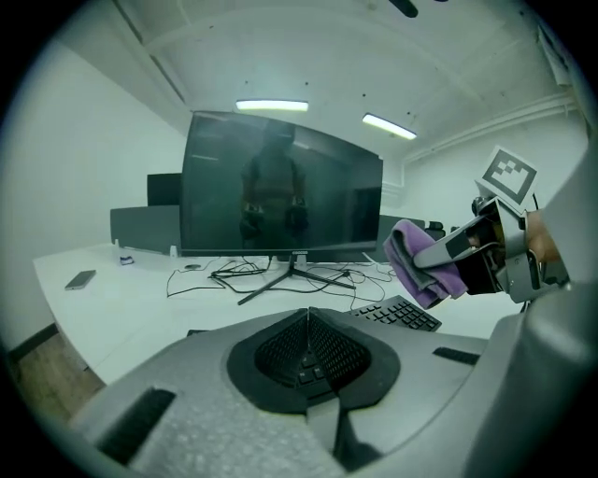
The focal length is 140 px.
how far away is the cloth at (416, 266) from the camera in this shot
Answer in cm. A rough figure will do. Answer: 16
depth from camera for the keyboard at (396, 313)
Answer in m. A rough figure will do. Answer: 0.23
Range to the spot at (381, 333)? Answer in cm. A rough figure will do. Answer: 6
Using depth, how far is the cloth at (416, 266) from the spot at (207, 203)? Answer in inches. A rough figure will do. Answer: 16
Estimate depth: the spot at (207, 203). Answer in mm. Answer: 282
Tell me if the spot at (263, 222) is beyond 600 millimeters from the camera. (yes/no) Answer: No.
